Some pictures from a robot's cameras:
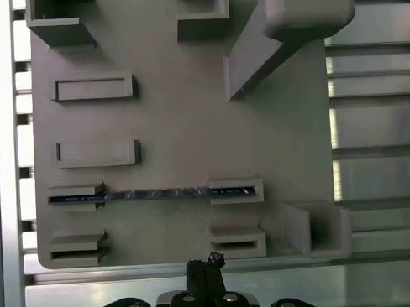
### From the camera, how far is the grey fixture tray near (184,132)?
~24.2 cm

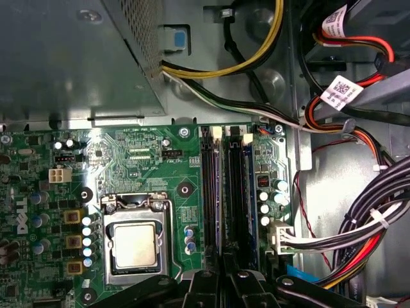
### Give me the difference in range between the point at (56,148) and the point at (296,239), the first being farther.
~2.6 cm

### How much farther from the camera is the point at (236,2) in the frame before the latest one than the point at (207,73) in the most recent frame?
8.0 cm

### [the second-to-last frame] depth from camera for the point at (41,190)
~23.3 cm

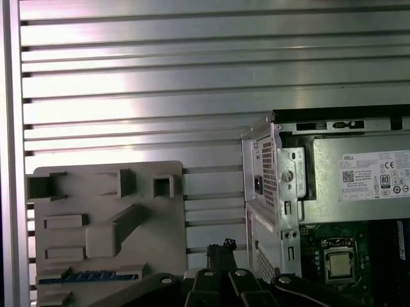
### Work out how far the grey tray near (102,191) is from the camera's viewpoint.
~37.1 cm

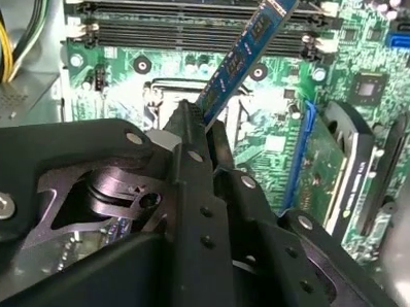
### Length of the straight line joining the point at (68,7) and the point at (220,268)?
~19.9 cm

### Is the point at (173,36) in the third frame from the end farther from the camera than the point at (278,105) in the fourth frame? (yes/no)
No

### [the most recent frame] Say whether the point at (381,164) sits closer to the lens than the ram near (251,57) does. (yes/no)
No

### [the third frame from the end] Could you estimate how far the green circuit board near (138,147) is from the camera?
~19.2 cm

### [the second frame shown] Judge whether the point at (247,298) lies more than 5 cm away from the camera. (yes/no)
Yes

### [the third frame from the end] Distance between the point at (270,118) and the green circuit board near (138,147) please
~10.3 cm

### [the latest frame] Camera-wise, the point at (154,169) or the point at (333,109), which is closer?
The point at (154,169)

